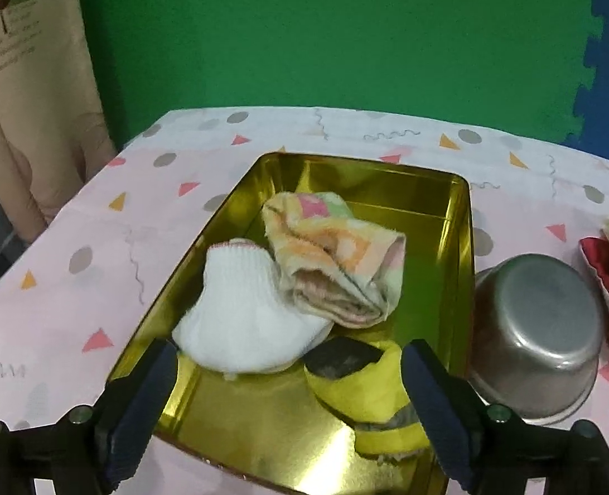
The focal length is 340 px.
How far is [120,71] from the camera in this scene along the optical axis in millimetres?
511

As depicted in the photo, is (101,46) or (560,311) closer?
(560,311)

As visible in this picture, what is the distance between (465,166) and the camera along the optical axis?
13.28 inches

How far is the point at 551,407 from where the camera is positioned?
155mm

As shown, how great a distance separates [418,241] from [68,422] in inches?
10.28

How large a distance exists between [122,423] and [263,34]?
0.48 metres

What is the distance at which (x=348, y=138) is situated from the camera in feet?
1.28

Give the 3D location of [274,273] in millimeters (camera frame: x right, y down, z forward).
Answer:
(-19, 16, 219)

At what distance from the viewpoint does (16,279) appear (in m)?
0.28

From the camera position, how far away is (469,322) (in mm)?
159

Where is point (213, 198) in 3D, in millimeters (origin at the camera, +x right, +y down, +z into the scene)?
(-91, -49, 332)

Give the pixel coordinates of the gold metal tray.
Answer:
(456, 230)

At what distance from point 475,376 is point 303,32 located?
1.420 feet

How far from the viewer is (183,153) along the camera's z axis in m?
0.41

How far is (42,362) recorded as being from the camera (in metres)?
0.21

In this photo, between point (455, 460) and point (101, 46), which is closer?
point (455, 460)

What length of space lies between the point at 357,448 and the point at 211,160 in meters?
0.34

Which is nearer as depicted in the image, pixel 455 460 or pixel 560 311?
pixel 455 460
